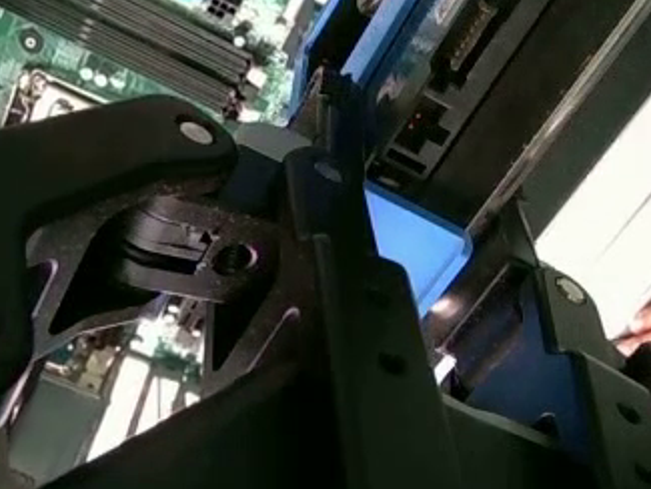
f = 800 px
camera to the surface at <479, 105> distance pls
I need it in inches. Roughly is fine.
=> Approximately 5 in.
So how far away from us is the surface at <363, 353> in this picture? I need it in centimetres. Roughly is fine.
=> 8 cm, roughly.
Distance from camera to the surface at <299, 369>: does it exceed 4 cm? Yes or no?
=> yes
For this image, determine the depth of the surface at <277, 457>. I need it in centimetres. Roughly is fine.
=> It's about 8 cm away.
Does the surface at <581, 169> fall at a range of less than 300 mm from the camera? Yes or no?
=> yes
